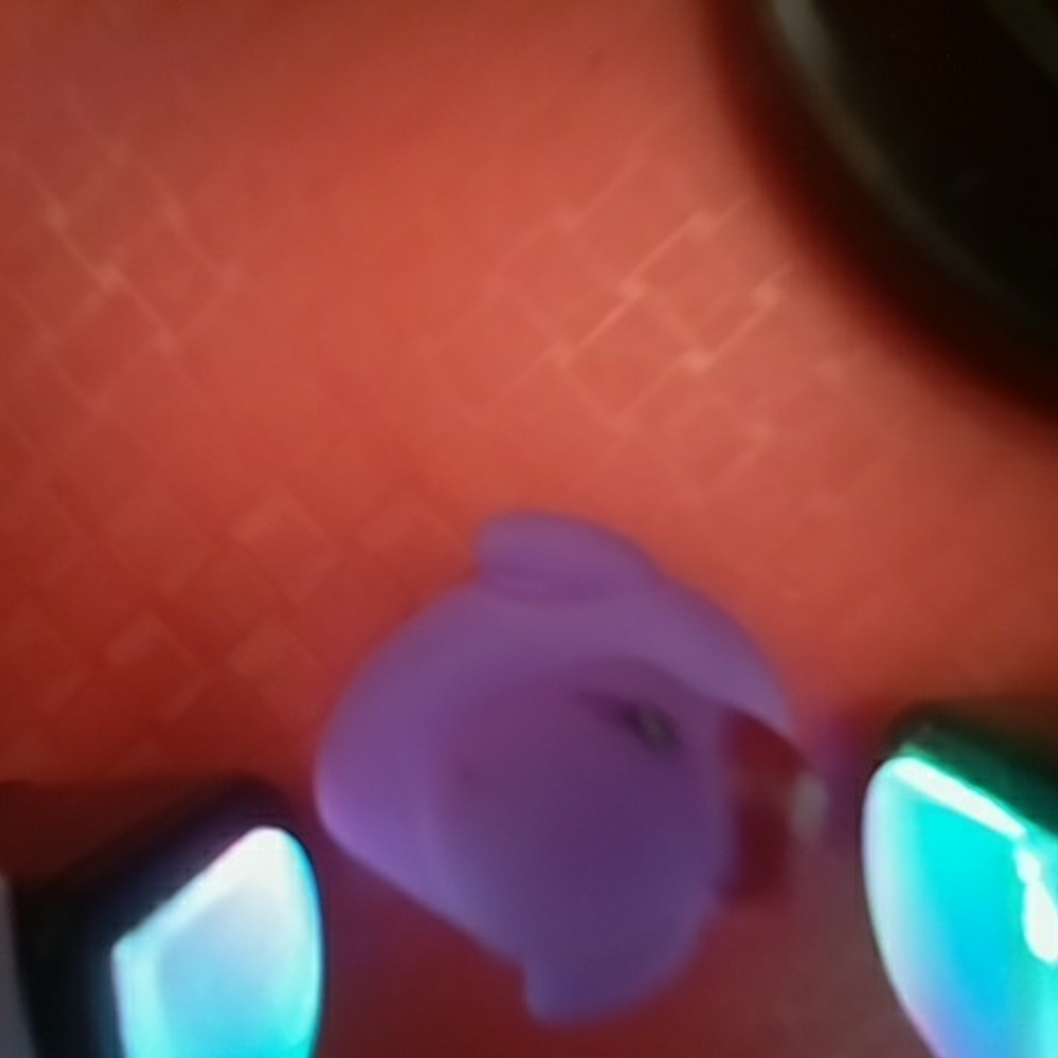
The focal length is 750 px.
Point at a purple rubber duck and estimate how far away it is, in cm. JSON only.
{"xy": [564, 762], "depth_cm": 6.3}
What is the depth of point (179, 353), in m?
0.063
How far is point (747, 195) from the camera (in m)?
0.064
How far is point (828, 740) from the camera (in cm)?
6.5
